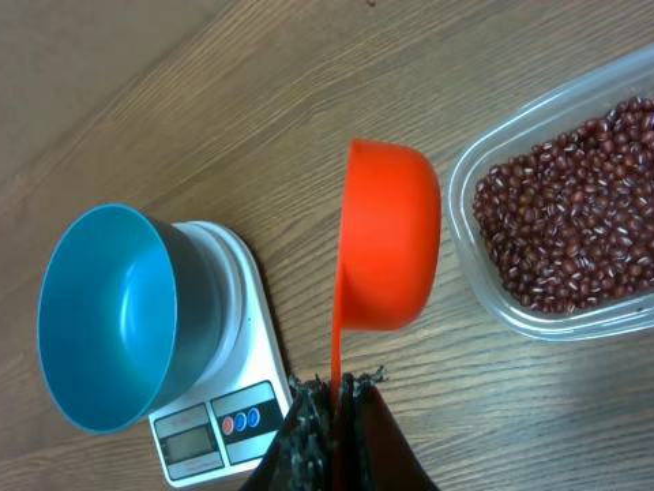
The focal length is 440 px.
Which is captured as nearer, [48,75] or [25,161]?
[48,75]

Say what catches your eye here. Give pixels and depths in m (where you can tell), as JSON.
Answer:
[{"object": "clear tub", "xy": [571, 322]}, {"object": "scoop", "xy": [390, 232], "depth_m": 0.097}, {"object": "beans", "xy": [628, 198], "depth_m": 0.221}]

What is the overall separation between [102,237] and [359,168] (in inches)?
13.17

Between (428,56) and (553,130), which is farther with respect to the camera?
(428,56)

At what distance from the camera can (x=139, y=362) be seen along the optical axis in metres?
0.393

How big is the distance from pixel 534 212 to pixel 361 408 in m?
0.200

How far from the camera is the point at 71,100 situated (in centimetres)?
53.6

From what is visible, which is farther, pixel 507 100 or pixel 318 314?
pixel 318 314

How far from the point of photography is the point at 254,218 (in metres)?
0.403

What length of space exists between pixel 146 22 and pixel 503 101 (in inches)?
14.55

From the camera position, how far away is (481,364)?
0.288m

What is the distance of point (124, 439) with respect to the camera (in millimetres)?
456

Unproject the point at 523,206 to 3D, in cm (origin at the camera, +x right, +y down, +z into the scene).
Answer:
(11.0, -2.2, 24.1)

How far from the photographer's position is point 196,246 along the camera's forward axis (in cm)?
35.5

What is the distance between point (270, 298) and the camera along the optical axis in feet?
1.257

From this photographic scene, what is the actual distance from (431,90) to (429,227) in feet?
0.853

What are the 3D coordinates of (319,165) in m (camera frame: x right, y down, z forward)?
(-0.006, -0.067, 0.373)

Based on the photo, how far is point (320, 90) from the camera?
382 millimetres
